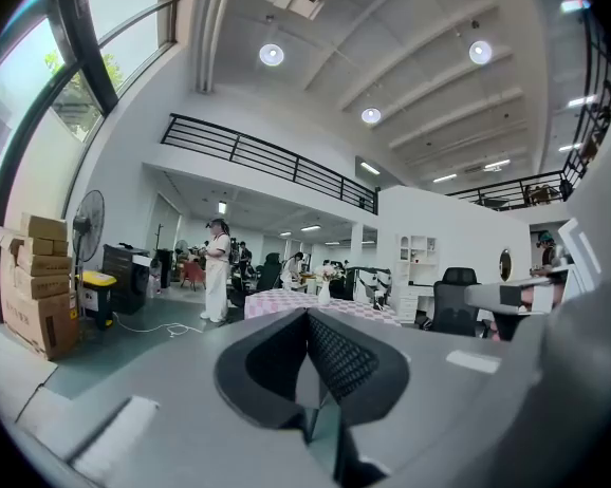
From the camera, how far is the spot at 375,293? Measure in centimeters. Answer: 130.0 cm.
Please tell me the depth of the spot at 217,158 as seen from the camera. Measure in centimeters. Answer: 264.9 cm.
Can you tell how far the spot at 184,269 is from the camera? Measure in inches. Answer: 162.7 in.
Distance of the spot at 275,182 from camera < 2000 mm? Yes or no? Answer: No.
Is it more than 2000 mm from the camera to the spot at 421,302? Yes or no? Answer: Yes.
